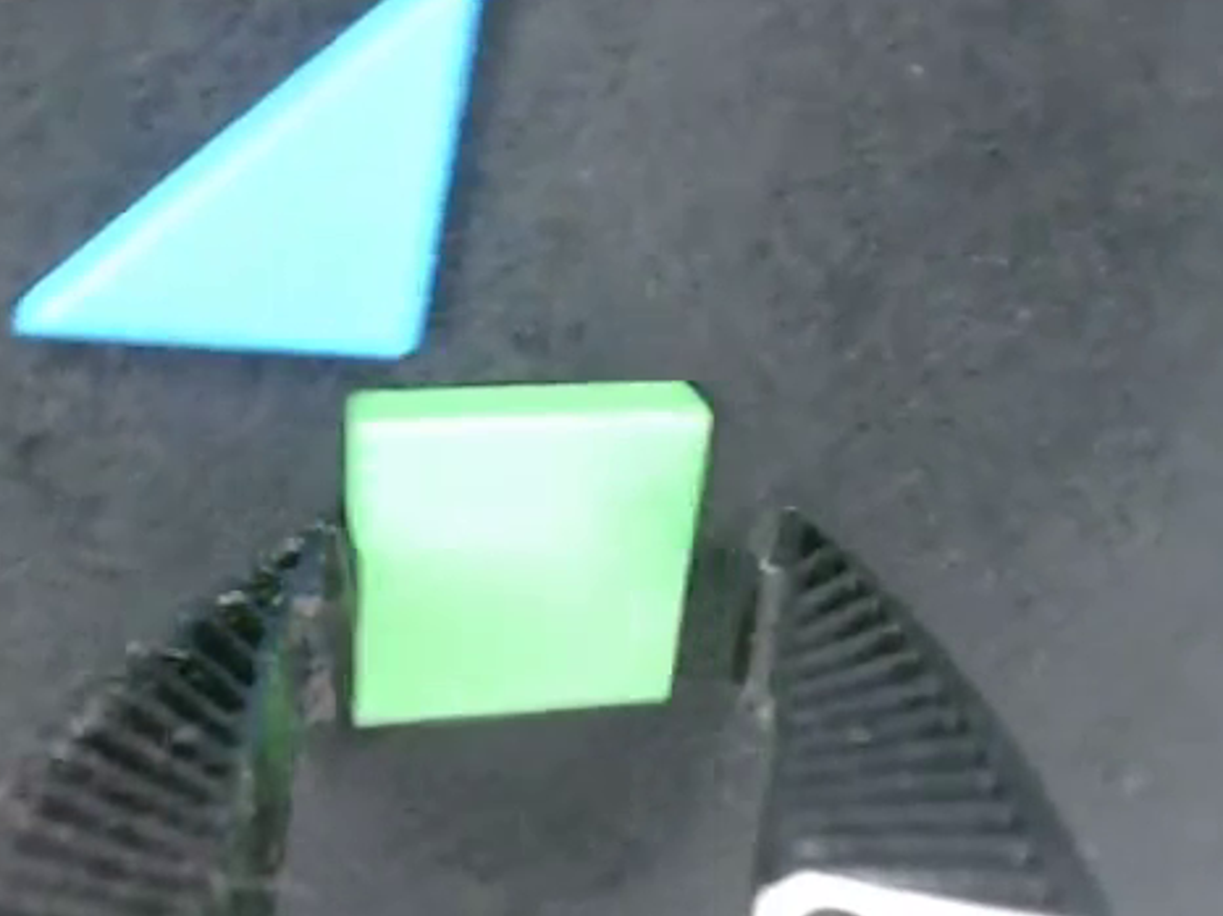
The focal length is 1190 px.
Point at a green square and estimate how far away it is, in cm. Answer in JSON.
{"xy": [523, 515], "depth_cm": 12.0}
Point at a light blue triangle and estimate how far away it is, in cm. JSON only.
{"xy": [290, 240], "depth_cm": 10.3}
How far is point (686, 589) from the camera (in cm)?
13.8
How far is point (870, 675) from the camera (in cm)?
10.2
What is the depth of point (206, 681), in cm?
10.1
